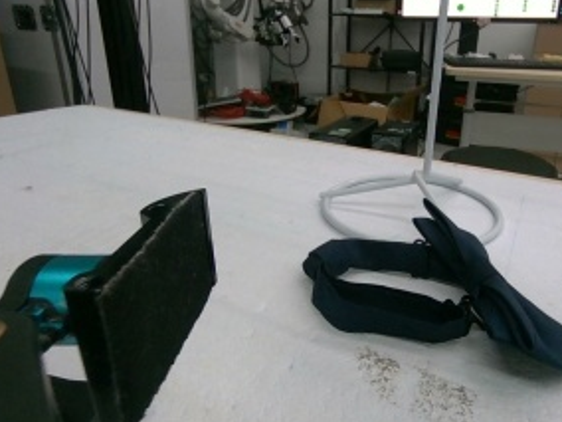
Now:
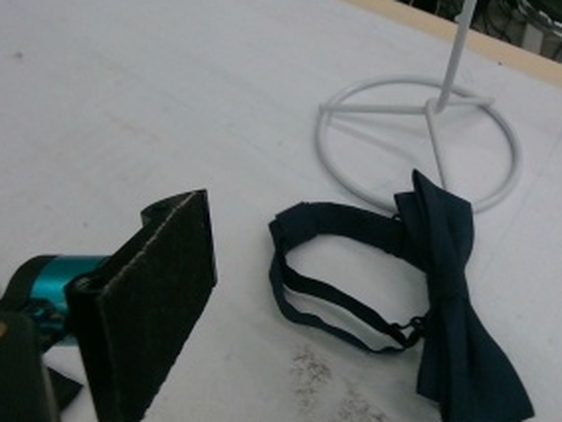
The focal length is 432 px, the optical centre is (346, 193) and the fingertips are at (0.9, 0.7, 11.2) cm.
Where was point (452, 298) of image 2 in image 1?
[492, 276]
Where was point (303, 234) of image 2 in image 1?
[339, 263]
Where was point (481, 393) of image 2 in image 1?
[549, 346]
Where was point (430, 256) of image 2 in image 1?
[459, 257]
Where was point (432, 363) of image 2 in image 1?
[497, 318]
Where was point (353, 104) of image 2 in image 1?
[348, 189]
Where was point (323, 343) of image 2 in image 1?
[382, 343]
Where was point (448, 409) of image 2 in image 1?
[527, 344]
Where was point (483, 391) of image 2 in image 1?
[550, 345]
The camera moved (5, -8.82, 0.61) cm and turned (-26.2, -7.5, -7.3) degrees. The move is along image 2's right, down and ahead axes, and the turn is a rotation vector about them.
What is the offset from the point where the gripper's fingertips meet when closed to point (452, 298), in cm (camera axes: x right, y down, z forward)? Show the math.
Same point in image 1: (492, 276)
Lens distortion: small
Without the rotation = (492, 276) rotated by (26.2, 7.5, 7.3) degrees = (561, 97)
Parallax in y = 97 - 298 = -201 px
Pixels from centre = 97 - 193 = -96 px
Depth = (focal length * move down - pixels from centre * move ahead) / parallax = (432 * (-8.82) - (-96) * 0.61) / (-201) = (-3810.24 - (-58.56)) / (-201) = -3751.68 / (-201) = 18.7 cm
Right of the camera = (x - centre x) * depth / focal length = (452 - 346) * 18.7 / 432 = 4.6 cm
Down from the camera = (y - centre y) * depth / focal length = (298 - 193) * 18.7 / 432 = 4.5 cm
Offset = (right, down, depth) - fingertips = (4.6, 4.5, 18.7) - (0.9, 0.7, 11.2) = (3.7, 3.8, 7.5) cm
Would the fingertips close on that exact spot? no
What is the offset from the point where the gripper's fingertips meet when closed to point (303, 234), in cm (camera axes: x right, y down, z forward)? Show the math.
Same point in image 1: (339, 263)
Lens distortion: small
Without the rotation = (339, 263) rotated by (26.2, 7.5, 7.3) degrees = (401, 63)
Parallax in y = 63 - 234 = -171 px
Pixels from centre = 63 - 193 = -130 px
Depth = (focal length * move down - pixels from centre * move ahead) / parallax = (432 * (-8.82) - (-130) * 0.61) / (-171) = (-3810.24 - (-79.3)) / (-171) = -3730.94 / (-171) = 21.8 cm
Right of the camera = (x - centre x) * depth / focal length = (303 - 346) * 21.8 / 432 = -2.2 cm
Down from the camera = (y - centre y) * depth / focal length = (234 - 193) * 21.8 / 432 = 2.1 cm
Offset = (right, down, depth) - fingertips = (-2.2, 2.1, 21.8) - (0.9, 0.7, 11.2) = (-3.1, 1.4, 10.6) cm
Would the fingertips close on that exact spot? no
